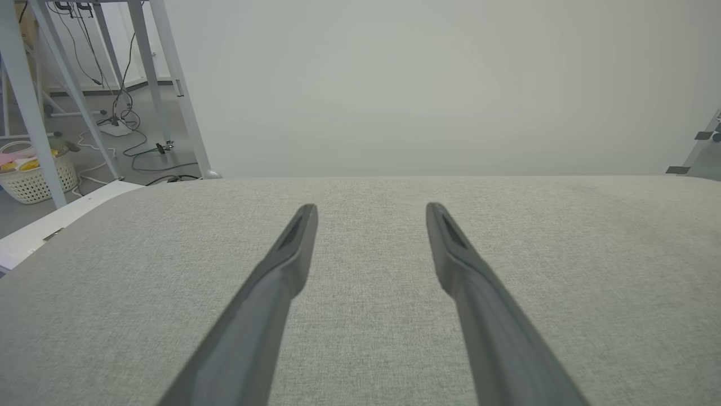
Depth difference? the spot at pixel x=319, y=190 vs. the spot at pixel x=238, y=238. Answer: approximately 0.093 metres
For my depth test, please say which of the spot at pixel x=401, y=20 and the spot at pixel x=194, y=221 is the farther object. Answer: the spot at pixel x=401, y=20
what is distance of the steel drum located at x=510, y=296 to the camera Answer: no steel drum in this image
What's the range from the camera to the table stand white frame legs located at x=177, y=69? Answer: approximately 0.551 metres
